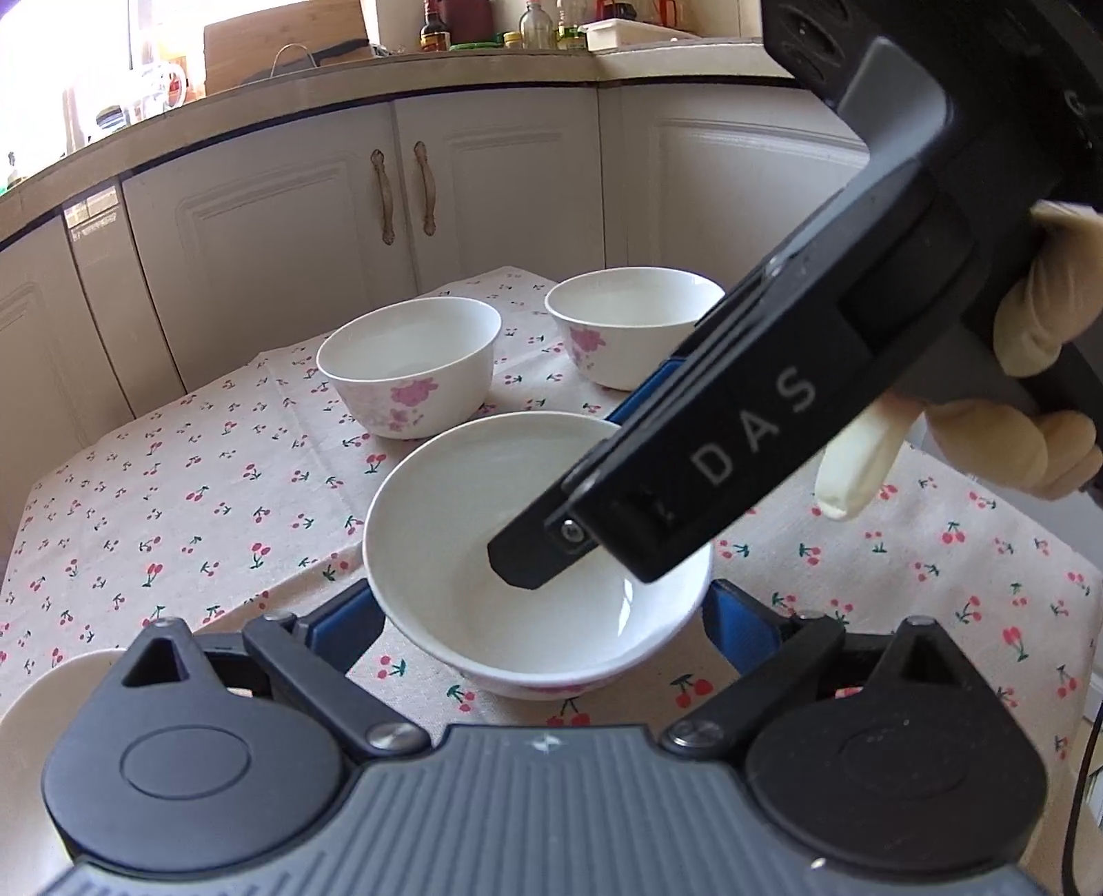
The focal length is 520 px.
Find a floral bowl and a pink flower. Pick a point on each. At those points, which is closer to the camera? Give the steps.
Floral bowl: at (660, 303), depth ≈ 34.2 cm
Pink flower: at (415, 393), depth ≈ 25.3 cm
Compare the depths: 25.3 < 34.2
Closer to the camera: pink flower
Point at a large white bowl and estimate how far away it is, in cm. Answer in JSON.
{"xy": [407, 353], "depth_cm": 32.7}
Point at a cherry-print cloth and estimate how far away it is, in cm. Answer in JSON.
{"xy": [224, 508], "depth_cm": 25.8}
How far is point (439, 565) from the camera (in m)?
0.169
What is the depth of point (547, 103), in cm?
68.3
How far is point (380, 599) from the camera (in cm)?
12.7
